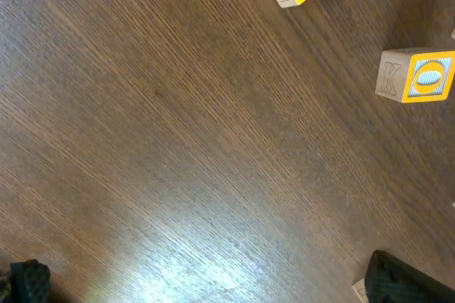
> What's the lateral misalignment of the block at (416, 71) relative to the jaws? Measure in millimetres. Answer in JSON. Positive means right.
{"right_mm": 136}
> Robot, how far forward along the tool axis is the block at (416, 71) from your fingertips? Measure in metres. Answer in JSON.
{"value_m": 0.124}
